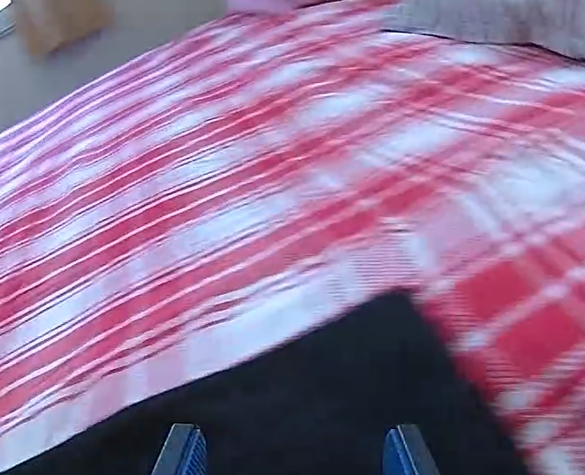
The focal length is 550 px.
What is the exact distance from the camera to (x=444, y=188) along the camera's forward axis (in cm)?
32.1

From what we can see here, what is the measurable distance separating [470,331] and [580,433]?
0.224 feet

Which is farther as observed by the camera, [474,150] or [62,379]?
[474,150]

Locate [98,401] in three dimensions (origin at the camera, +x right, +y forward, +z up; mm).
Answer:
(-109, 280, -90)

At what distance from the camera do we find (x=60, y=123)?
1.13 meters

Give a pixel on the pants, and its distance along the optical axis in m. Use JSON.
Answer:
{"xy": [285, 439], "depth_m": 0.174}

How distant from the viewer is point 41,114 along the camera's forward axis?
4.446ft

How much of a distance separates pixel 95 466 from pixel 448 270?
0.19 meters

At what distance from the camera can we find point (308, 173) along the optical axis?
1.510ft

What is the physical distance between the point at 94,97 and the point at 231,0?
0.52 meters

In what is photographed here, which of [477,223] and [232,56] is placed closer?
[477,223]

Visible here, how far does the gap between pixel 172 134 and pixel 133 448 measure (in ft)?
1.78

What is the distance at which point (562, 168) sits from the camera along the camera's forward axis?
281mm

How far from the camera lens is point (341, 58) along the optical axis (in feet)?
2.29

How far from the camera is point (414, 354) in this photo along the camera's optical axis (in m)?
0.18

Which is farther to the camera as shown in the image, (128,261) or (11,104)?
(11,104)

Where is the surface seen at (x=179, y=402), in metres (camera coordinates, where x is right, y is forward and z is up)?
(-0.047, 0.213, -0.067)

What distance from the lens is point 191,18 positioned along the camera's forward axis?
2201 millimetres
